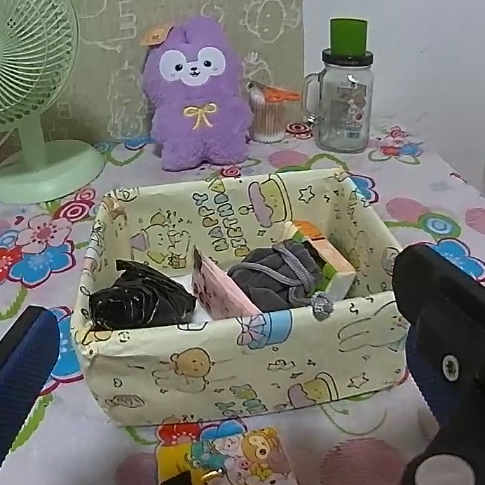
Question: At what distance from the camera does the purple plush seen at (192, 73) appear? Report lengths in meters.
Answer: 0.566 m.

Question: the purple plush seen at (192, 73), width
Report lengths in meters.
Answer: The purple plush seen at (192, 73): about 0.123 m.

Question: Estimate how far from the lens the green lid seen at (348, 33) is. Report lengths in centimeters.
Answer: Maybe 53.3 cm.

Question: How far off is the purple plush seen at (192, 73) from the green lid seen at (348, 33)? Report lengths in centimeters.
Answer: About 21.7 cm.

